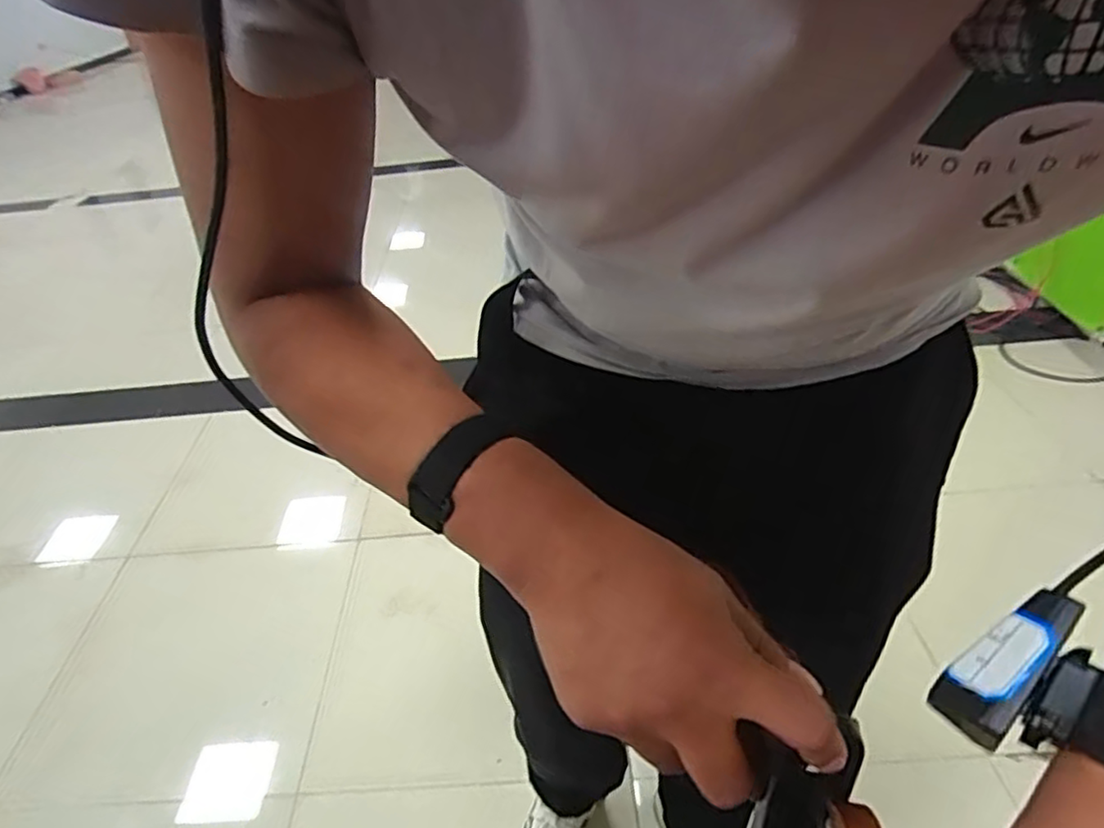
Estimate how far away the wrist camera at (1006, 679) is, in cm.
27.6
